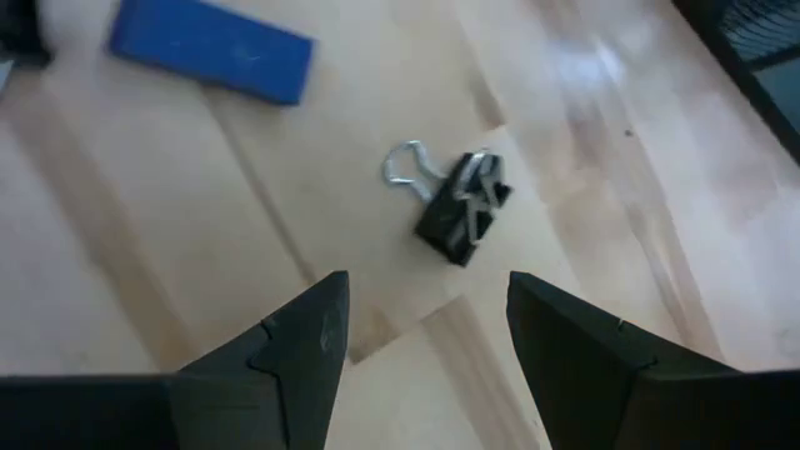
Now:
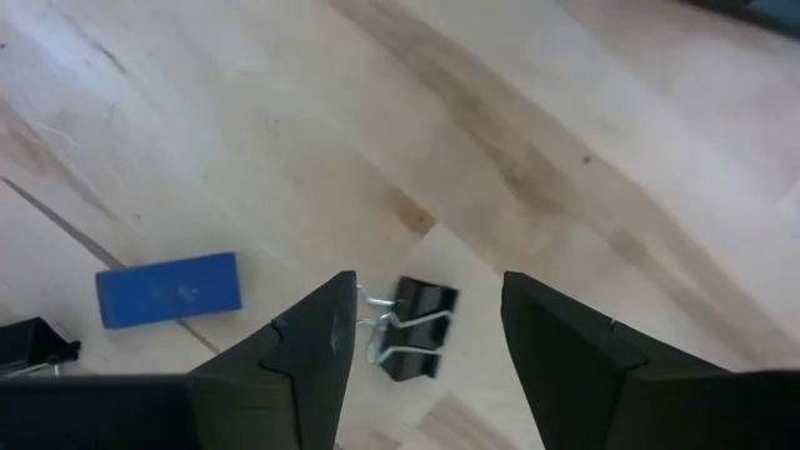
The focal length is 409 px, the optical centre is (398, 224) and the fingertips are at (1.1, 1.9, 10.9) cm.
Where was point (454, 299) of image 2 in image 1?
[505, 194]
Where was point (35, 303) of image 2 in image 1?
out of view
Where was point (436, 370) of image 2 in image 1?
[467, 262]
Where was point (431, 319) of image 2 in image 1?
[484, 202]
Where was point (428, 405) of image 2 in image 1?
[440, 302]
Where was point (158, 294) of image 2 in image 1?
[205, 41]
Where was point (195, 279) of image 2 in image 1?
[260, 49]
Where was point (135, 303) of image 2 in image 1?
[170, 37]
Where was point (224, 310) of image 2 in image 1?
[272, 101]
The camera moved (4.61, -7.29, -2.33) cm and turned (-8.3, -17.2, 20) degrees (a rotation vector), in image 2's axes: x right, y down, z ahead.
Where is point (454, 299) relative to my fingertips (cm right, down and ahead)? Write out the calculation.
Match in image 1: (505, 194)
Lens distortion: small
Corrected for the turn = (505, 194) rotated by (8.3, 17.2, -20) degrees = (623, 61)
Disparity in y = 61 - 299 = -238 px
Pixels from centre = 61 - 224 = -163 px
Depth = (focal length · move down - pixels from centre · move ahead) / disparity = (409 · (-7.29) - (-163) · (-2.33)) / (-238) = (-2981.61 - 379.79) / (-238) = -3361.4 / (-238) = 14.1 cm
Right of the camera = (x - centre x) · depth / focal length = (454 - 398) · 14.1 / 409 = 1.9 cm
Down from the camera = (y - centre y) · depth / focal length = (299 - 224) · 14.1 / 409 = 2.6 cm
Offset = (right, down, depth) - fingertips = (1.9, 2.6, 14.1) - (1.1, 1.9, 10.9) = (0.8, 0.7, 3.2) cm
Would closing now pinch that exact spot? no
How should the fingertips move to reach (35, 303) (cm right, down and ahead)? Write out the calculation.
Match in image 1: out of view, so can't triangulate
Estimated depth ≈ 14.0 cm
Right of the camera ≈ -12.6 cm
Down from the camera ≈ 2.7 cm
Offset = (right, down, depth) - fingertips = (-12.6, 2.7, 14.0) - (1.1, 1.9, 10.9) = (-13.7, 0.8, 3.1) cm
Would closing now pinch that exact spot? no
